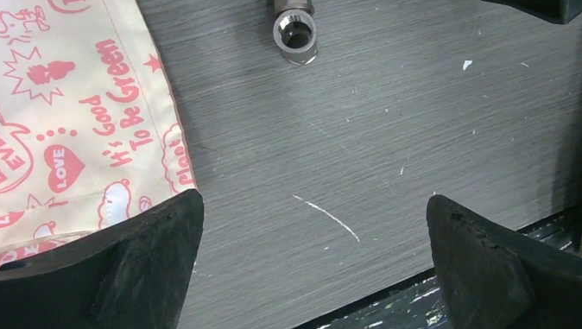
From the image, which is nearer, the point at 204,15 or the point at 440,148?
the point at 204,15

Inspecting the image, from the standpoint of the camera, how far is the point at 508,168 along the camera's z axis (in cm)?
35.2

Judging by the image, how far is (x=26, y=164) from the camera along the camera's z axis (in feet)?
0.79

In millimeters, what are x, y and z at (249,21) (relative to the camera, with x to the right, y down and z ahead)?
(-27, -96, 250)

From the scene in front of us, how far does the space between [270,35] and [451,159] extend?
0.640 feet

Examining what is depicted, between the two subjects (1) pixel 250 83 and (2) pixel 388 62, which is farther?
(2) pixel 388 62

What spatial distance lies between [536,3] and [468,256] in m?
0.21

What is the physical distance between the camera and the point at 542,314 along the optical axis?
2.72 inches

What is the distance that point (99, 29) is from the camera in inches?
8.85

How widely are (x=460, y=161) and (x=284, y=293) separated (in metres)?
0.20

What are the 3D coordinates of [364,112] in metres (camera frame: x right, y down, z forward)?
(0.059, -0.041, 0.293)

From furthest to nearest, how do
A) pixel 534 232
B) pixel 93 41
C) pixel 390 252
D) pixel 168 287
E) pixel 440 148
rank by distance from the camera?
1. pixel 534 232
2. pixel 390 252
3. pixel 440 148
4. pixel 93 41
5. pixel 168 287

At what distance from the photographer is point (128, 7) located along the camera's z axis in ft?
0.74

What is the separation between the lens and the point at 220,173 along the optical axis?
0.28 m

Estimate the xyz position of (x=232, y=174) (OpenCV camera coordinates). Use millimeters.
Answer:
(-42, 7, 281)

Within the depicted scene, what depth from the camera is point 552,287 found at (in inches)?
2.59

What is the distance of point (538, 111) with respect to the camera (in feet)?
1.11

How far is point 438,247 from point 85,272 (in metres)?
0.11

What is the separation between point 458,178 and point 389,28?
0.508 feet

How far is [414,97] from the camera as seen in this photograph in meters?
0.30

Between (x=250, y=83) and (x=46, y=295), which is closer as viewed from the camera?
(x=46, y=295)

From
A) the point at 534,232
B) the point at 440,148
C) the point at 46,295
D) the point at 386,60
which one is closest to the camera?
the point at 46,295

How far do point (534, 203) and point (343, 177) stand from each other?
0.23 m
